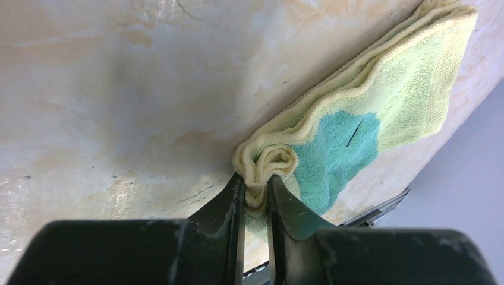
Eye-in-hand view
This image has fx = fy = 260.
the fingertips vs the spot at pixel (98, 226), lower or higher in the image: Higher.
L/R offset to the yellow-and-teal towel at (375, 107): 7.8 centimeters to the right.
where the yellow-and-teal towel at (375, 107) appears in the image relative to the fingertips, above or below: Above.
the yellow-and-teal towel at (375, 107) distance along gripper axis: 4.4 centimeters.
